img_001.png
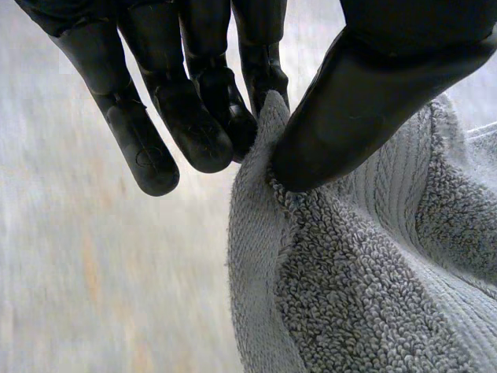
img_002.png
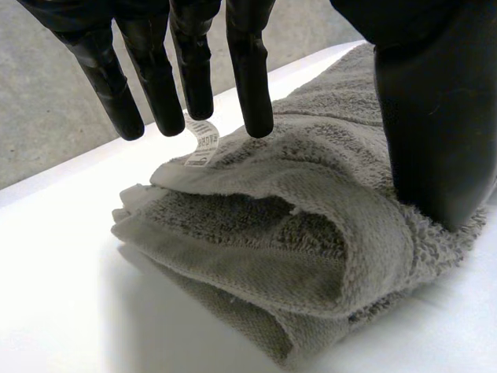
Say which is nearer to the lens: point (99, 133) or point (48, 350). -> Point (48, 350)
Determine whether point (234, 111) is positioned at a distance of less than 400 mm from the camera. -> No
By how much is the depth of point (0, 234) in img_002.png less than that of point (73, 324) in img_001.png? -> 138 mm
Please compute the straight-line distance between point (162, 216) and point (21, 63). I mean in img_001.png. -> 415 mm
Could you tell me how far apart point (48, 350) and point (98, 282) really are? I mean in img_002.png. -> 42 mm
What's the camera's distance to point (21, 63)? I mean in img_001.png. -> 593 mm
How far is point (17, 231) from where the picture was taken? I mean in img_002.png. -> 297 mm
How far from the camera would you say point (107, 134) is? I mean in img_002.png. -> 584 mm
